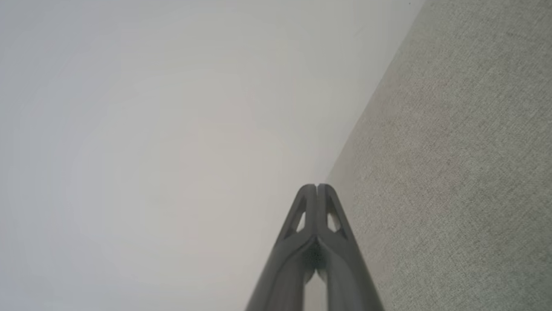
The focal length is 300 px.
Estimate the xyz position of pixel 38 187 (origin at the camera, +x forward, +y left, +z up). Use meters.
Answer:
(0.648, 0.471, -0.063)

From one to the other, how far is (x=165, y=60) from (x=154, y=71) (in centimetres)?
3.0

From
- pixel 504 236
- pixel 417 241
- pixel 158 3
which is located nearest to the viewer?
pixel 504 236

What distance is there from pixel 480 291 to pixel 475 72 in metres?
0.14

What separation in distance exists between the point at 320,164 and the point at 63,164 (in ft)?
1.69

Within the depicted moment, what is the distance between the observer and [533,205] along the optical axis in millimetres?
133

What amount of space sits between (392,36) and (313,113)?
213mm

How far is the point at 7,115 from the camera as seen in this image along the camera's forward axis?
1.818 ft

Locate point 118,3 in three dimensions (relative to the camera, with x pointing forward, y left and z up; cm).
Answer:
(49.6, 25.3, 24.5)

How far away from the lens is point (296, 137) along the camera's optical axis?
642mm

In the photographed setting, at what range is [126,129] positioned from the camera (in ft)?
2.00

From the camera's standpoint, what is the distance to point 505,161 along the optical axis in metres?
0.15

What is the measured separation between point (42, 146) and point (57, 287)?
0.44m

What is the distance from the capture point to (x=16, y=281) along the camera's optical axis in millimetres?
793

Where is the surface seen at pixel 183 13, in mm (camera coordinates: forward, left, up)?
(507, 154, 237)

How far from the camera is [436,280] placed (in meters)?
0.18

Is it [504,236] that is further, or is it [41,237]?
[41,237]

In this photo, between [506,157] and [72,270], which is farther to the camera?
[72,270]

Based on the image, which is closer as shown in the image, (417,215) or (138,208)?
(417,215)

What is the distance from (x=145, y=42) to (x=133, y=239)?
48.0cm

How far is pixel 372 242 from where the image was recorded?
0.26 m

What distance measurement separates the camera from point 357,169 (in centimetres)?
34.4

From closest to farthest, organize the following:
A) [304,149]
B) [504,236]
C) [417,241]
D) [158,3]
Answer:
[504,236], [417,241], [158,3], [304,149]
